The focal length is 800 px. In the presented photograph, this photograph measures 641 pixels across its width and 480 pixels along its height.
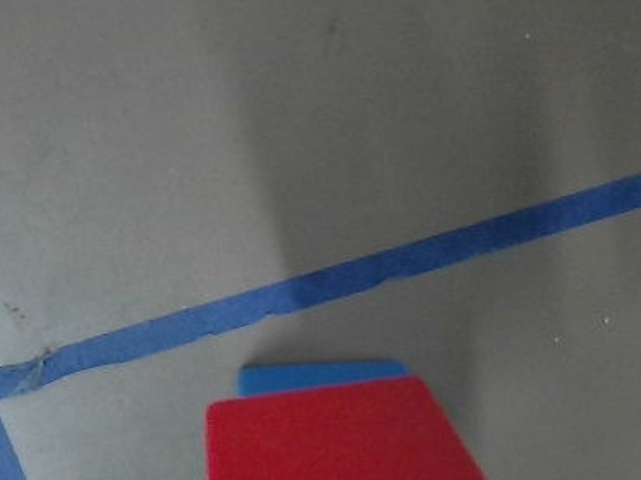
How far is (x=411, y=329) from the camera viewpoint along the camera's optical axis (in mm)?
231

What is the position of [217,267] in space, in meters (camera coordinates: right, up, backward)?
(-0.028, -0.008, -0.218)

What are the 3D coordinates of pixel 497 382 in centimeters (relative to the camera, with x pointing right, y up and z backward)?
(5.3, -4.3, -24.0)

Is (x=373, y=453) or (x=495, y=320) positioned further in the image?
(x=495, y=320)

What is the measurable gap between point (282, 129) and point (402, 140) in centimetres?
3.2

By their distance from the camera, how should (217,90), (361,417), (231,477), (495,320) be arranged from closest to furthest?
(231,477)
(361,417)
(217,90)
(495,320)

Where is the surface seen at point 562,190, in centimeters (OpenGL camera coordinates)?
(6.7, 1.4, -22.7)

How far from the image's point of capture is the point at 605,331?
0.789 ft

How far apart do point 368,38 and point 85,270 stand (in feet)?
0.317

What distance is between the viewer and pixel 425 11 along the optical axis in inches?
8.20

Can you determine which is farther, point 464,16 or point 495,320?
point 495,320

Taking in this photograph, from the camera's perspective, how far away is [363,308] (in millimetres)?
227

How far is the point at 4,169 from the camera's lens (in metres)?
0.203

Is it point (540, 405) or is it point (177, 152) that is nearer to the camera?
point (177, 152)

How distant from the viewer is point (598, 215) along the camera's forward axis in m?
0.230

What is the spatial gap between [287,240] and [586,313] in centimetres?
9.2

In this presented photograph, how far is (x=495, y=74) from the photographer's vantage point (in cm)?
21.5

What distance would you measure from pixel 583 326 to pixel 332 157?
9.1cm

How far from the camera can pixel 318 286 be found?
22.4cm

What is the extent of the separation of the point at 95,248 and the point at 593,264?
141 millimetres

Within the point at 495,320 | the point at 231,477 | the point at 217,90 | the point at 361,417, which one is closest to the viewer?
the point at 231,477

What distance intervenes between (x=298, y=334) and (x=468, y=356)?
0.051 m

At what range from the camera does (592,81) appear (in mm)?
219
